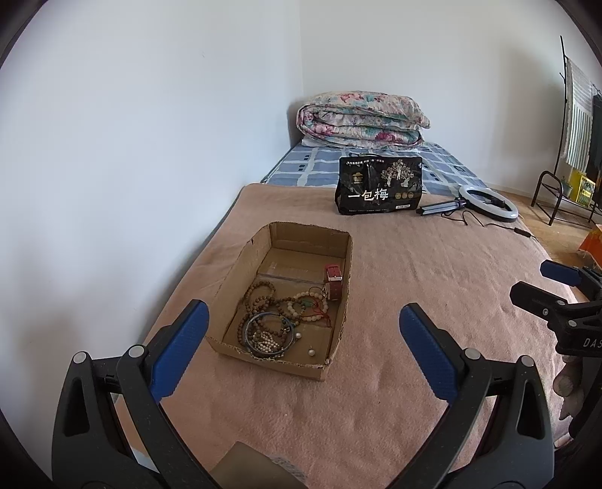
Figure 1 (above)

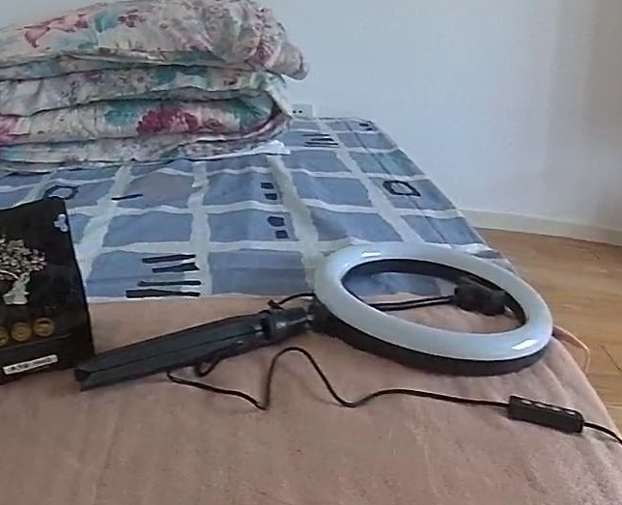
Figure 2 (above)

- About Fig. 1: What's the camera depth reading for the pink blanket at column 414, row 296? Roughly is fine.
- 36 centimetres.
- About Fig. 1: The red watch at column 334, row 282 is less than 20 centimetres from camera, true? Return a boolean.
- False
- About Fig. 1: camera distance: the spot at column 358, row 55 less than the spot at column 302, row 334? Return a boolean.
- False
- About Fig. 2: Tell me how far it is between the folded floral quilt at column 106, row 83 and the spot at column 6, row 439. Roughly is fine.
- 84 centimetres.
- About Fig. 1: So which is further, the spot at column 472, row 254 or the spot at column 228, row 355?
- The spot at column 472, row 254.
